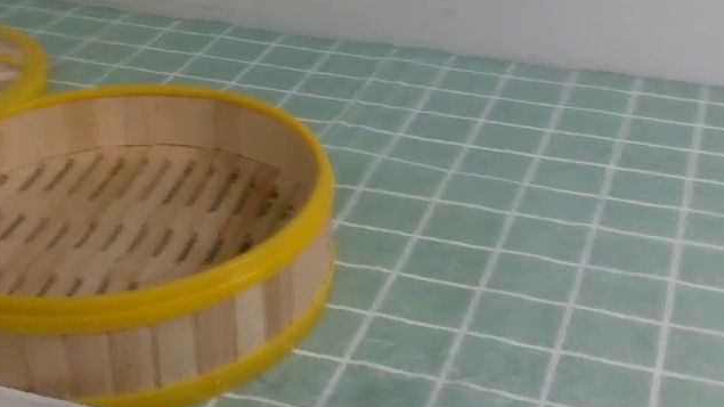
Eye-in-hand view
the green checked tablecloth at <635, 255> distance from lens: 590 millimeters
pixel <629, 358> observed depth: 512 millimeters
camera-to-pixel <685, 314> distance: 542 millimeters
